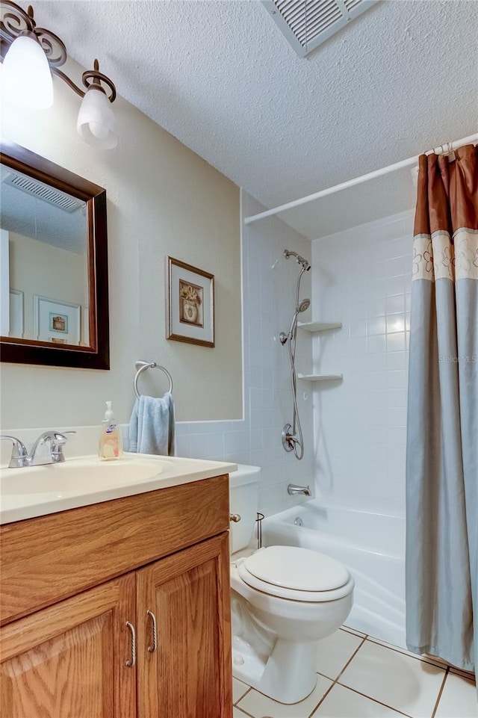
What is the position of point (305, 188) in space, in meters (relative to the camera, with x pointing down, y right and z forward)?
(-0.97, 0.38, 2.18)

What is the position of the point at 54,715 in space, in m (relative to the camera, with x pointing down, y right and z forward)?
(0.60, -0.31, 0.64)

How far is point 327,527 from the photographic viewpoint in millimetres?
2465

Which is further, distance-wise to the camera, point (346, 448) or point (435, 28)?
point (346, 448)

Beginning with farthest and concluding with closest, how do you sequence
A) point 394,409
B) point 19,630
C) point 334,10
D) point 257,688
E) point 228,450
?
point 394,409, point 228,450, point 257,688, point 334,10, point 19,630

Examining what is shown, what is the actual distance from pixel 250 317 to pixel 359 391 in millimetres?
973

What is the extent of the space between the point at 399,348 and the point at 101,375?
187 centimetres

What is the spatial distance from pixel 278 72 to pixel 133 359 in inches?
46.7

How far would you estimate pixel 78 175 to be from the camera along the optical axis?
1.31 meters

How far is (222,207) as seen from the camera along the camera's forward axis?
2.02m

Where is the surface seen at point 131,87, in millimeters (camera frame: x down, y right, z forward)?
(-1034, -409, 1462)

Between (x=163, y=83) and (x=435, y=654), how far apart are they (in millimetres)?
2402

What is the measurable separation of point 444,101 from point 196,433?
1724mm

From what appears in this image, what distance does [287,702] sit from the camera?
1.32 meters

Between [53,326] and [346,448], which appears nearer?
[53,326]

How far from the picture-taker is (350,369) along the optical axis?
265cm

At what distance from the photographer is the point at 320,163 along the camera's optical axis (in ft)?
6.38

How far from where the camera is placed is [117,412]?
139cm

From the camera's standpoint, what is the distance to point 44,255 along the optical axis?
121 centimetres

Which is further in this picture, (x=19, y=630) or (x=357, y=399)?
(x=357, y=399)

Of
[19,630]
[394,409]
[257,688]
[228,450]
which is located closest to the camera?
[19,630]

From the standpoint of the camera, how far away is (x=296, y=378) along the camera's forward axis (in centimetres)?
259

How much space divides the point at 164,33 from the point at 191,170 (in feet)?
1.93
